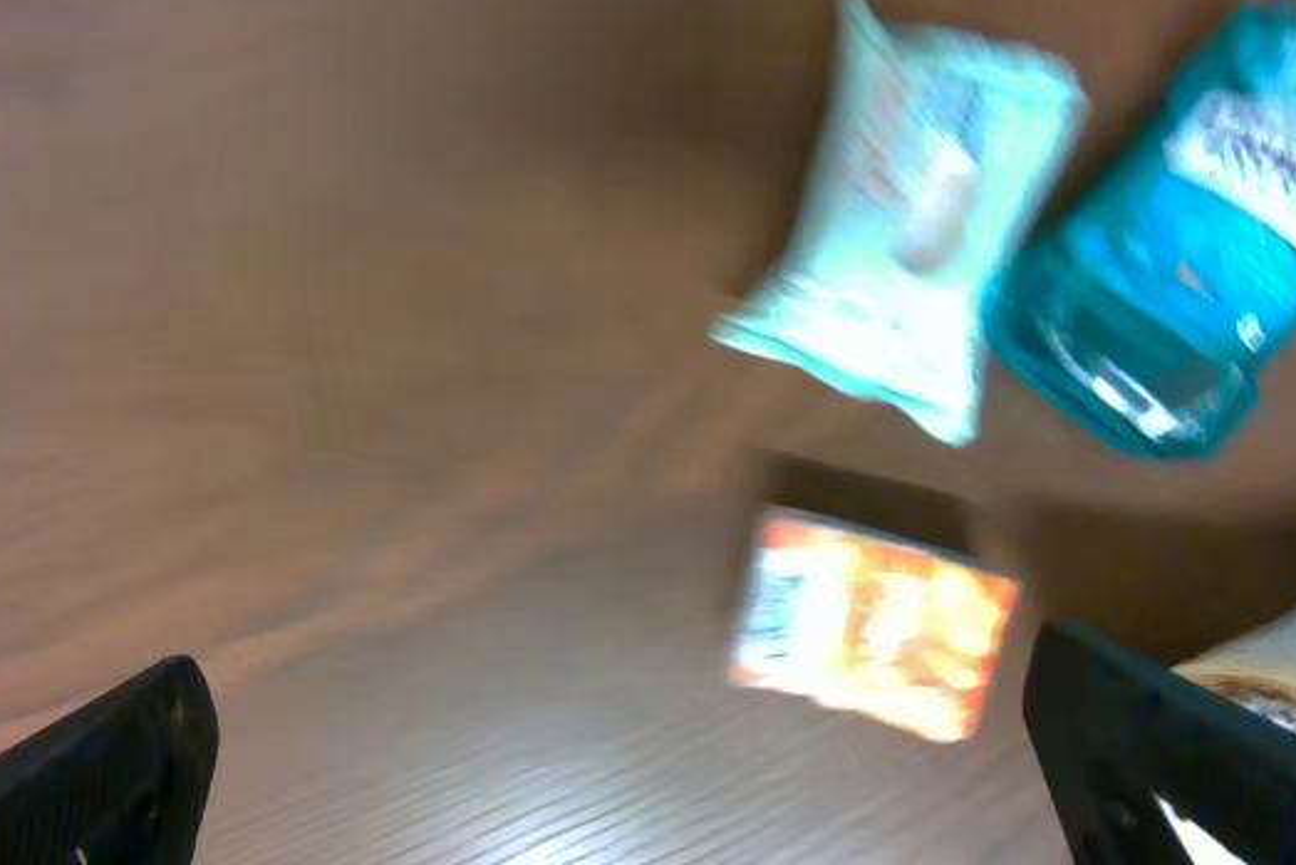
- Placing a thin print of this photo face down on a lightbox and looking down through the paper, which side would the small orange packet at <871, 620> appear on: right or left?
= left
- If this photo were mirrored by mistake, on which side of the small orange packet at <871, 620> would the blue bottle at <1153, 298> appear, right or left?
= left
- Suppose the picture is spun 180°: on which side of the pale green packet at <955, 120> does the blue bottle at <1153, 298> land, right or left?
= left
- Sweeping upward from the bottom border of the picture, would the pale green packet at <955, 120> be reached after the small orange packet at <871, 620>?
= yes
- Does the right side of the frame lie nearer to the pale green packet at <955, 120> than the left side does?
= yes
